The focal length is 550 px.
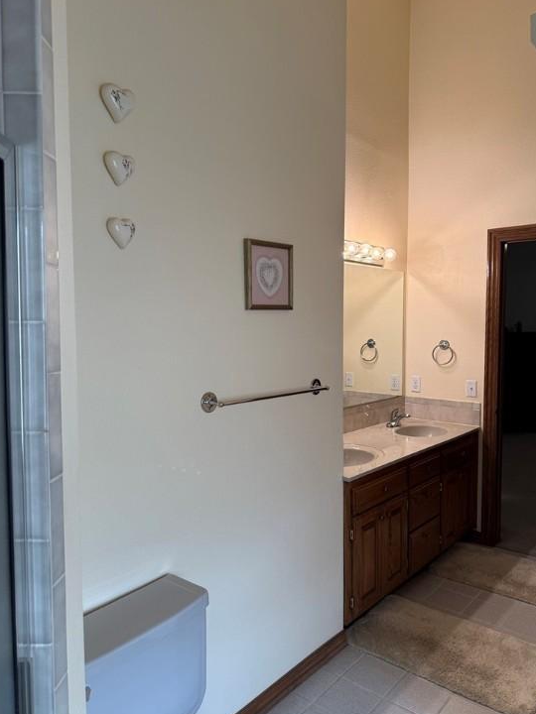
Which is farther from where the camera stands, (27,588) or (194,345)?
(194,345)

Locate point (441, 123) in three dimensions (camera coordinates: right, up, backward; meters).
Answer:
(1.16, 1.56, -3.69)

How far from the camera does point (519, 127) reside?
3.41 m

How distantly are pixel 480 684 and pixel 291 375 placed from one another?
1526mm

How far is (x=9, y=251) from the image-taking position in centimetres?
87

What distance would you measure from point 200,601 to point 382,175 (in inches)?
114

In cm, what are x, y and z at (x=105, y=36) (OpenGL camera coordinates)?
(-44, 87, -151)

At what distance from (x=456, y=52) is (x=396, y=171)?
2.73 feet

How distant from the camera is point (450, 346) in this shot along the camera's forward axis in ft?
12.3

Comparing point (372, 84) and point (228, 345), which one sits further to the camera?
point (372, 84)

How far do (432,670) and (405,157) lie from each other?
122 inches

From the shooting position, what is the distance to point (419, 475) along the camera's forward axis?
3.05m

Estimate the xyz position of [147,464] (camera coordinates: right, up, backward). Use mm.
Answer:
(-363, -324, -1671)

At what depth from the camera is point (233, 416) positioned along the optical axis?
197cm

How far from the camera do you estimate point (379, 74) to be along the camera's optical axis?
11.5 ft

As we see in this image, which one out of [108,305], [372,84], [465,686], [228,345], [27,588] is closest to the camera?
[27,588]

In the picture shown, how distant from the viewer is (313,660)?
2.41 m

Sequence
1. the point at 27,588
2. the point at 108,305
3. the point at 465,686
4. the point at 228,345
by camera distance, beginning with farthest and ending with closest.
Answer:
1. the point at 465,686
2. the point at 228,345
3. the point at 108,305
4. the point at 27,588

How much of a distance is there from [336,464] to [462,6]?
10.1ft

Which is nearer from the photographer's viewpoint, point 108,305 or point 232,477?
point 108,305

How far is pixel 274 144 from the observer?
210 cm

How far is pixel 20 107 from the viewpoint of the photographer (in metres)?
0.88

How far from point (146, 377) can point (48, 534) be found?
77 cm
